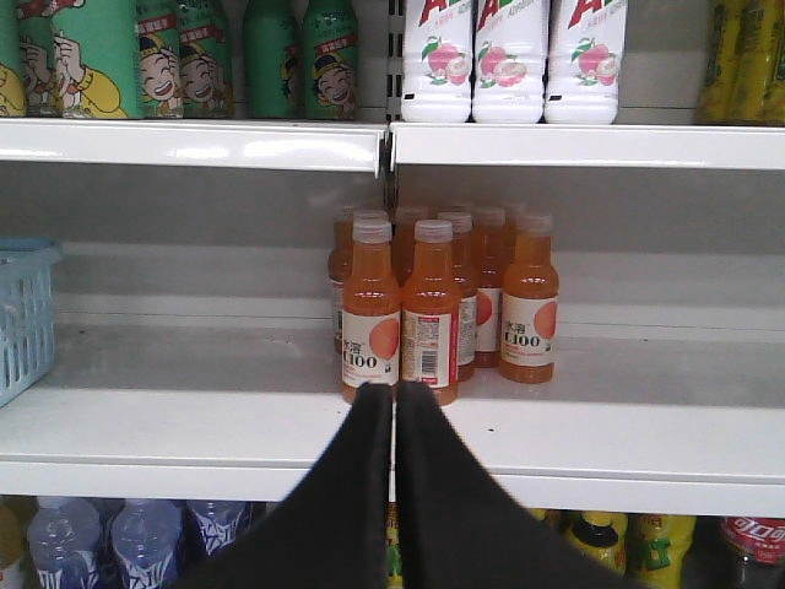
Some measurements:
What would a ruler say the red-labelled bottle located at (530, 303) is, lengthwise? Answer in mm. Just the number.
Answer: 195
